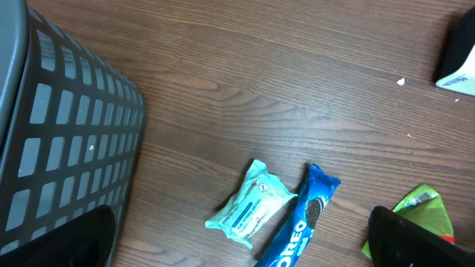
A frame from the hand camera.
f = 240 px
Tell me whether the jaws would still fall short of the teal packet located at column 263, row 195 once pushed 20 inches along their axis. Nope
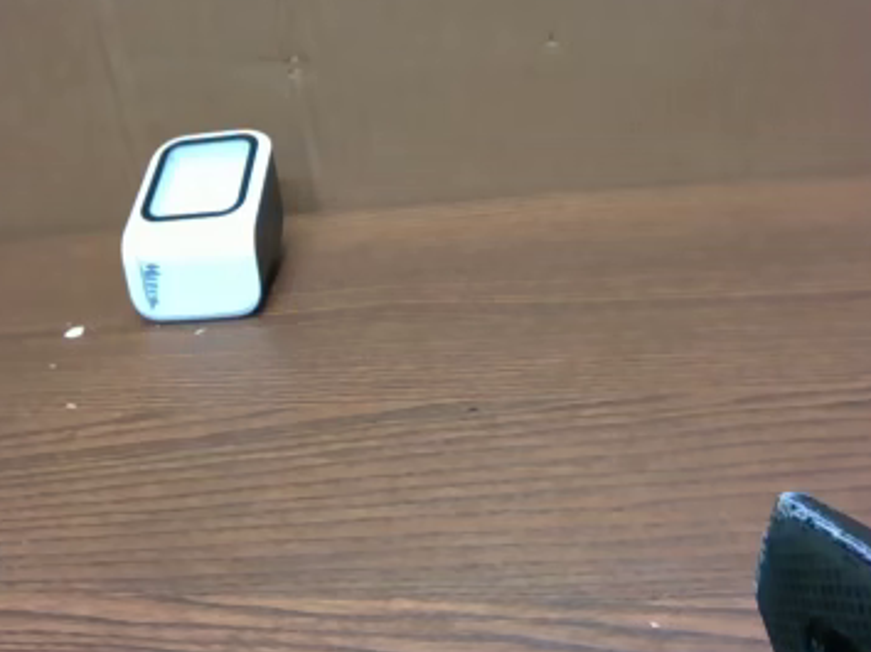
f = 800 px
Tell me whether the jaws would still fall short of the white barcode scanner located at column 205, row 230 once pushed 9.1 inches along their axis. Yep
